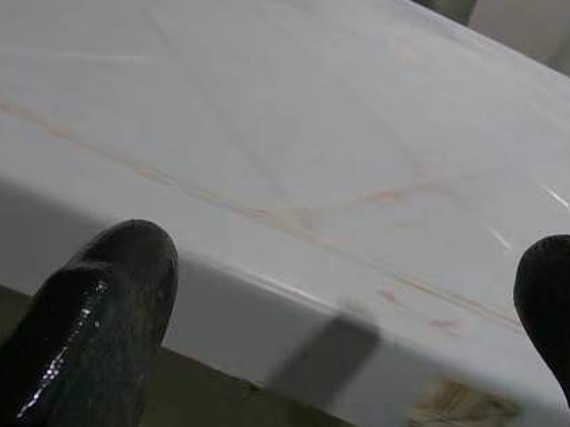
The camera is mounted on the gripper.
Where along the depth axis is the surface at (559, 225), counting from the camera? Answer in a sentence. Looking through the camera, the surface at (559, 225) is about 28.9 centimetres away.
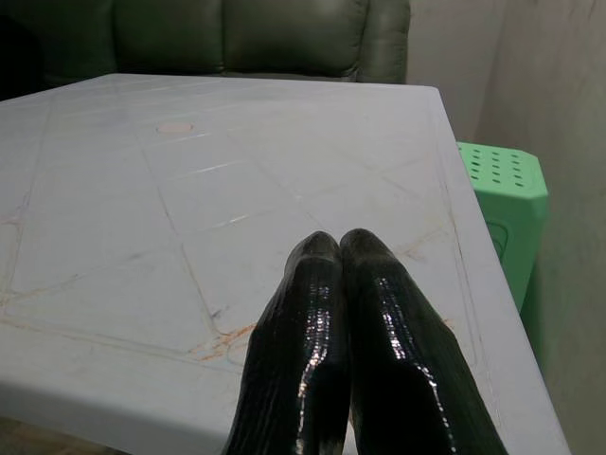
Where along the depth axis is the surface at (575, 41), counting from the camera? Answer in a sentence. Looking through the camera, the surface at (575, 41) is about 86.8 centimetres away.
